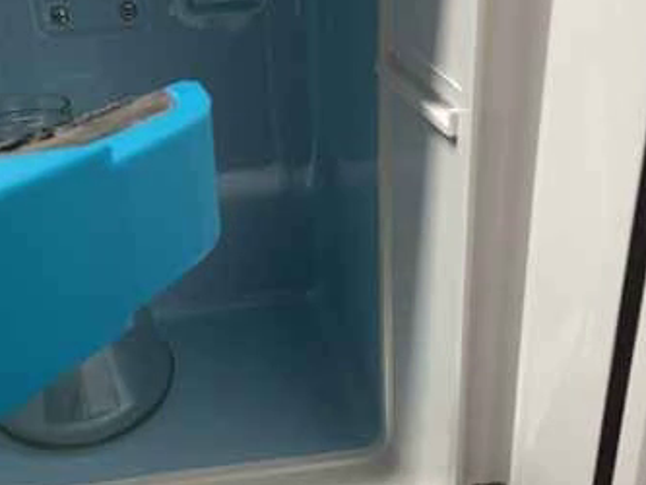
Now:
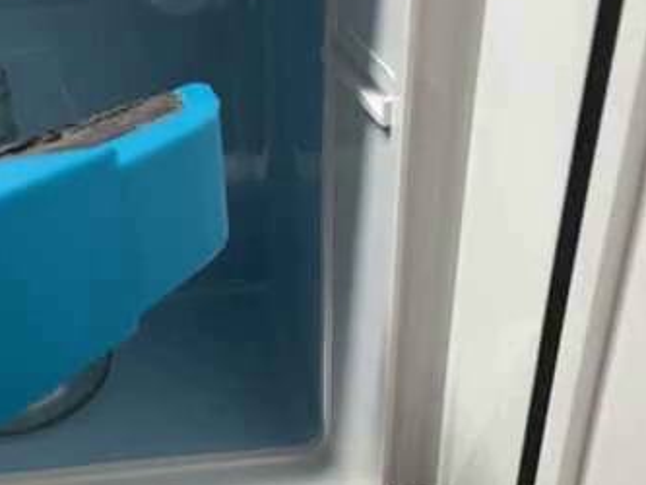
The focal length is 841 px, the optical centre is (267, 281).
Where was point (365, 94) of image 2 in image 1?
[428, 105]
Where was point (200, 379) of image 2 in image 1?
[258, 388]
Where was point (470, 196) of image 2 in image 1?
[539, 200]
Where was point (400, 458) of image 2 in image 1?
[471, 456]
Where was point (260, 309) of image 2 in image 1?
[311, 318]
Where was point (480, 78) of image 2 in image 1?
[547, 87]
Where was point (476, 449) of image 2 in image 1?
[550, 443]
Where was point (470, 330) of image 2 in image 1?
[542, 328]
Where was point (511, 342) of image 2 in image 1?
[584, 338]
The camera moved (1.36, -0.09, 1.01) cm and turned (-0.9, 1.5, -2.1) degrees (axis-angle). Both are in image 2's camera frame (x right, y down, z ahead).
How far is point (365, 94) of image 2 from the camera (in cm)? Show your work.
Same point in image 1: (428, 105)
Lens distortion: small
With the camera's turn undone = (428, 105) rotated by (0.9, -1.5, 2.1) degrees = (412, 98)
Disparity in x = 412 - 365 = 47 px
Pixels from centre = 412 - 267 = 145 px
Depth = (focal length * move right - pixels from centre * move ahead) / disparity = (841 * 1.36 - 145 * 1.01) / 47 = (1143.76 - 146.45) / 47 = 997.31 / 47 = 21.2 cm
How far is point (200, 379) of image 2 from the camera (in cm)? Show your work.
Same point in image 1: (258, 388)
Lens distortion: small
With the camera's turn undone = (258, 388) rotated by (0.9, -1.5, 2.1) degrees = (232, 374)
Disparity in x = 232 - 200 = 32 px
Pixels from centre = 232 - 267 = -35 px
Depth = (focal length * move right - pixels from centre * move ahead) / disparity = (841 * 1.36 - (-35) * 1.01) / 32 = (1143.76 - (-35.35)) / 32 = 1179.11 / 32 = 36.8 cm
